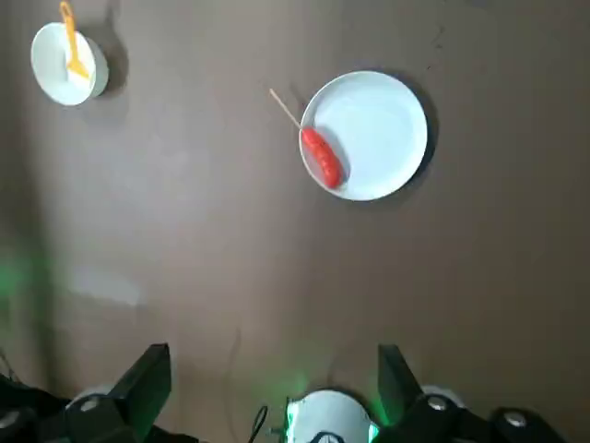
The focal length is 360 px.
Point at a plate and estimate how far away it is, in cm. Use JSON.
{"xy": [365, 113], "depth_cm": 52.5}
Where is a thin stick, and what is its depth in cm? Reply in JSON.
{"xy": [271, 89], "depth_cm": 55.0}
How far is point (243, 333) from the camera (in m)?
0.711
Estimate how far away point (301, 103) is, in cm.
54.6
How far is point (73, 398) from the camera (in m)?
0.904
